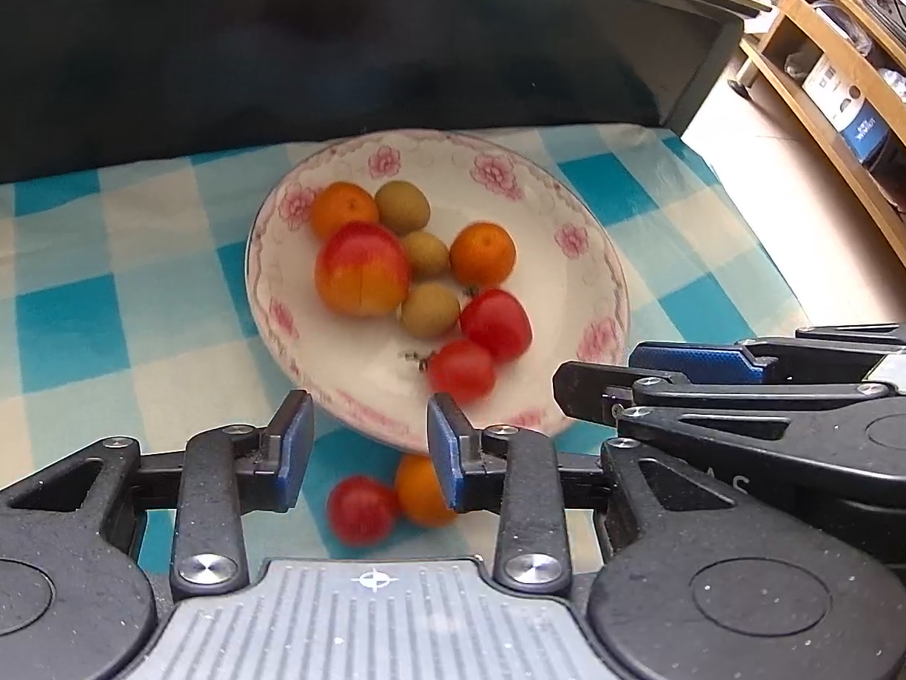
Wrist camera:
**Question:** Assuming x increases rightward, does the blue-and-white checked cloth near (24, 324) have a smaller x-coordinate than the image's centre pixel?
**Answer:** yes

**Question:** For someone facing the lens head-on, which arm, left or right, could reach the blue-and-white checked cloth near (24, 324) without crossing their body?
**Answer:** right

